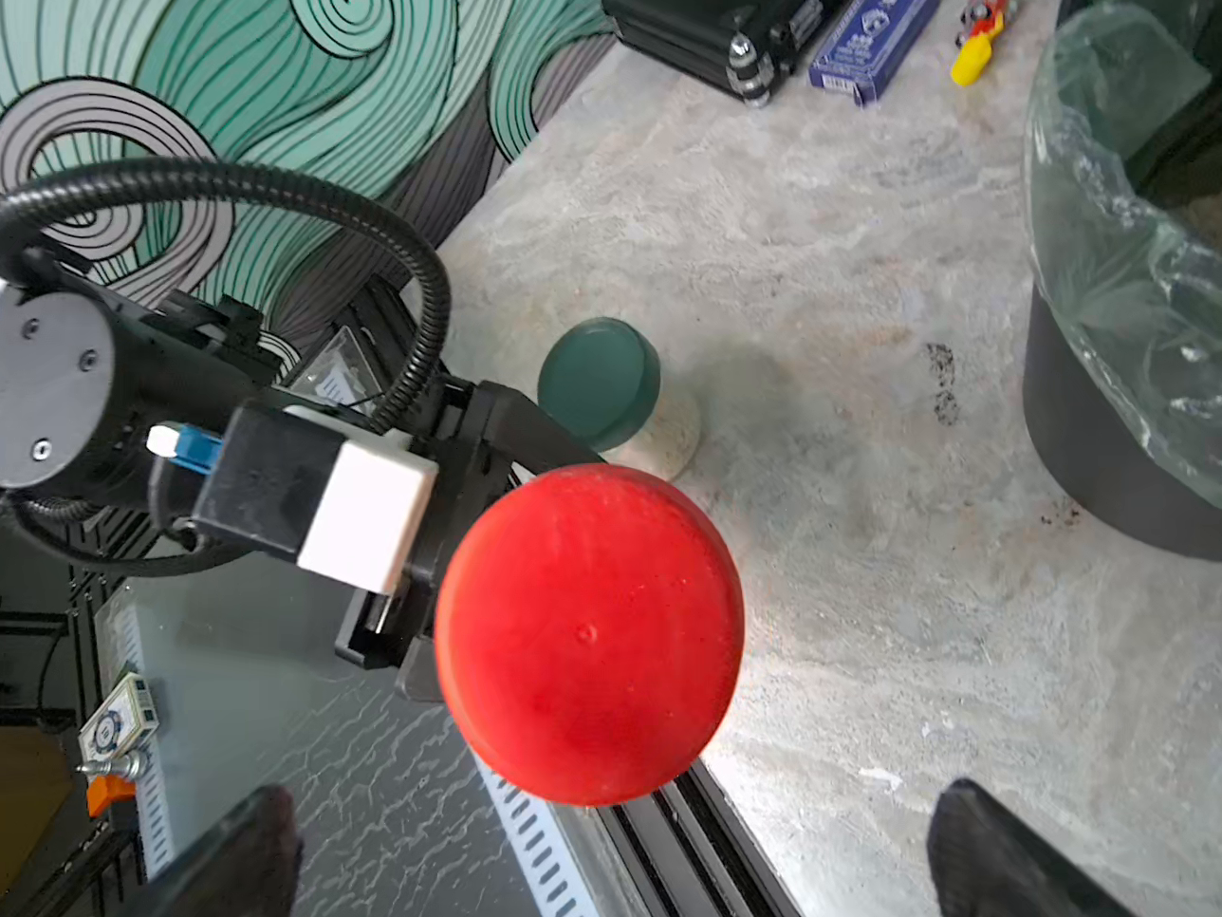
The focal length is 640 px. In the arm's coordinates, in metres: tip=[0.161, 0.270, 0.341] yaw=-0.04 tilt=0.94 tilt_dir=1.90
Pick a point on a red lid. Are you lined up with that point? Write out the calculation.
Red lid: pixel (592, 627)
Where the gripper would land, going straight down: (857, 760)
Error right in the picture ≈ -0.010 m
Error up in the picture ≈ 0.029 m
Picture right, in the arm's axes = (cos(yaw), sin(yaw)) = (cos(-0.04), sin(-0.04)) = (0.999, -0.040)
Picture up, in the arm's axes = (-sin(yaw), cos(yaw)) = (0.040, 0.999)
Move = error right · picture right + error up · picture up = -0.010 · (0.999, -0.040) + 0.029 · (0.040, 0.999) = (-0.009, 0.029) m
Target = tip + move = (0.161, 0.270) + (-0.009, 0.029) = (0.152, 0.299) m
Distance to move = √((-0.009)² + 0.029²) = 0.030 m
Lined up (within 0.02 m)? 0.030 ≥ 0.02, so no
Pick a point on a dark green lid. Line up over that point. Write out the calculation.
Dark green lid: pixel (598, 378)
Where the gripper would land, going straight down: (857, 760)
Error right in the picture ≈ -0.115 m
Error up in the picture ≈ 0.209 m
Picture right, in the arm's axes = (cos(yaw), sin(yaw)) = (cos(-0.04), sin(-0.04)) = (0.999, -0.040)
Picture up, in the arm's axes = (-sin(yaw), cos(yaw)) = (0.040, 0.999)
Move = error right · picture right + error up · picture up = -0.115 · (0.999, -0.040) + 0.209 · (0.040, 0.999) = (-0.107, 0.213) m
Target = tip + move = (0.161, 0.270) + (-0.107, 0.213) = (0.054, 0.483) m
Distance to move = √((-0.107)² + 0.213²) = 0.238 m
Lined up to begin with (within 0.02 m)? 0.238 ≥ 0.02, so no
